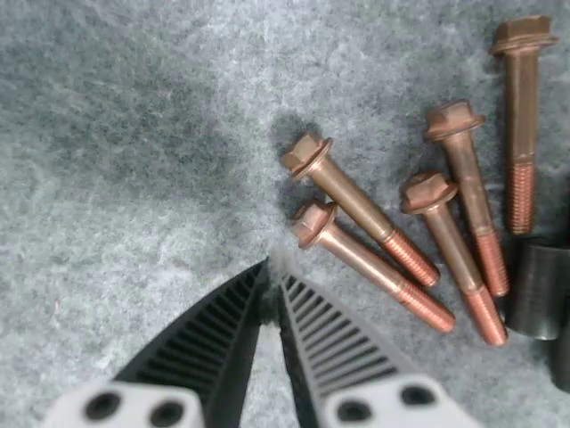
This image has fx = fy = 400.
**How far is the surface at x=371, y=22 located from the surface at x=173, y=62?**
6.9 centimetres

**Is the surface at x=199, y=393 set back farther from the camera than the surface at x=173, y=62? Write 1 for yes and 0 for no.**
0

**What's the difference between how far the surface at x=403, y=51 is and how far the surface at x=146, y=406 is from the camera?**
6.7 centimetres

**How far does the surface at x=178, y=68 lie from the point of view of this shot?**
13.9 centimetres

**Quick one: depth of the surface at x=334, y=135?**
14.3 centimetres

